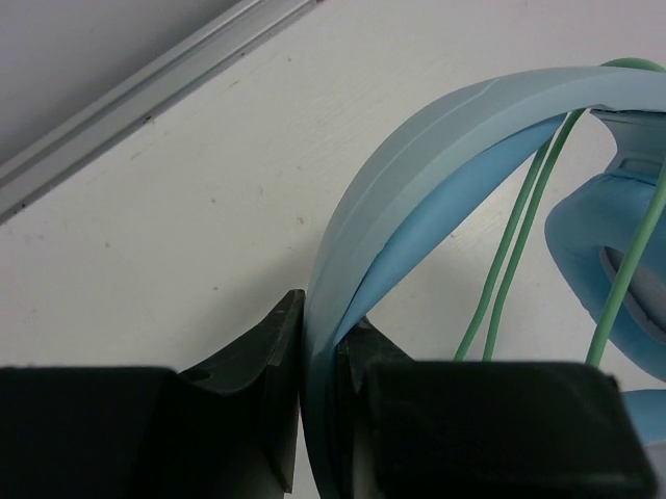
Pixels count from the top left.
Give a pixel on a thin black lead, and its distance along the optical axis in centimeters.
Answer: No thin black lead in this image
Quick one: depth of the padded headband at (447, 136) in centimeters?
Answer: 9.9
